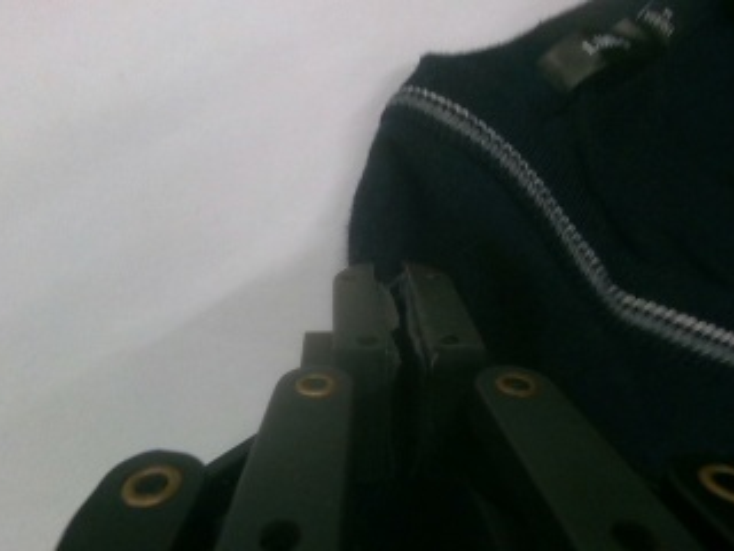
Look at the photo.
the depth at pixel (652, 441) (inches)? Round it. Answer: 5
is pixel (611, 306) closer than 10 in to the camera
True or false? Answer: True.
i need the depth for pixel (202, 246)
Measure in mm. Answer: 120
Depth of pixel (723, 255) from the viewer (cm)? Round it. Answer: 14
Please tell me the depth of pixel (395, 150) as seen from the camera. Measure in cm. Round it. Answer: 13
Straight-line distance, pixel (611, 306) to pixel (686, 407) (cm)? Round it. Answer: 3
